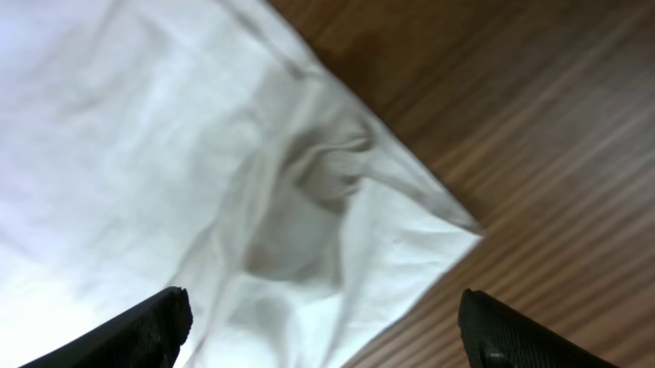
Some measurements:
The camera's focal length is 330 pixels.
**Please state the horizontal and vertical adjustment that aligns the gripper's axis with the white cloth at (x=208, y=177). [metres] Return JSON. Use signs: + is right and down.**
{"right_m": -0.060, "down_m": -0.003}

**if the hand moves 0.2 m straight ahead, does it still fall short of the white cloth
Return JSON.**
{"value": false}

